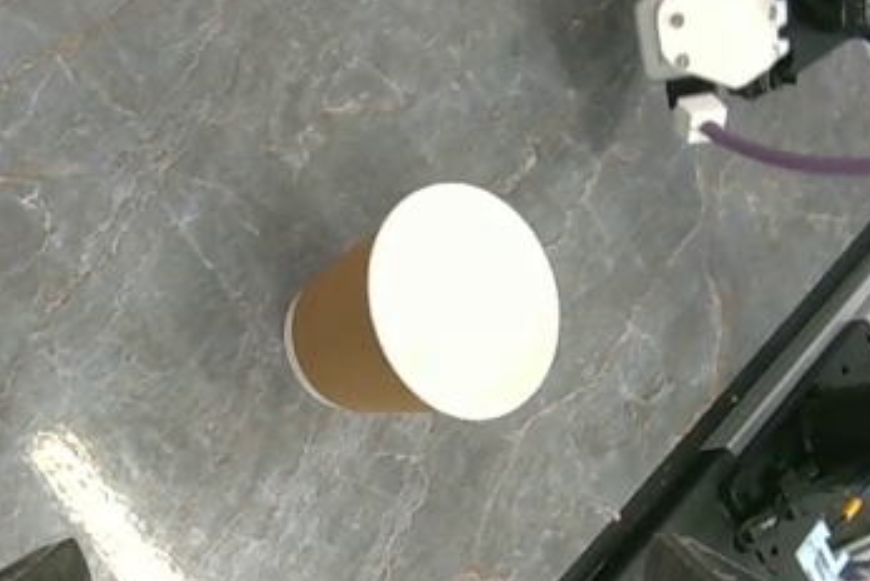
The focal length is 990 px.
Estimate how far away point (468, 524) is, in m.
0.474
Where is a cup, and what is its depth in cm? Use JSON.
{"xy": [436, 318], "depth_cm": 35.8}
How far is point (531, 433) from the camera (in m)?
0.503
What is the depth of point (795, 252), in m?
0.648
